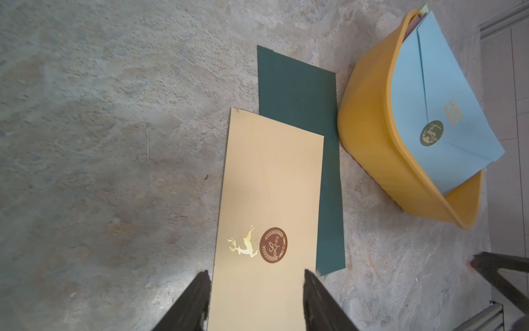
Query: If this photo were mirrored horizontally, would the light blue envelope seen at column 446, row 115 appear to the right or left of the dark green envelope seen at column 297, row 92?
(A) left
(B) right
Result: A
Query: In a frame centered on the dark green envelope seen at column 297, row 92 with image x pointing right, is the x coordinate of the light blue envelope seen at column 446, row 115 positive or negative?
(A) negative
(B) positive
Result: B
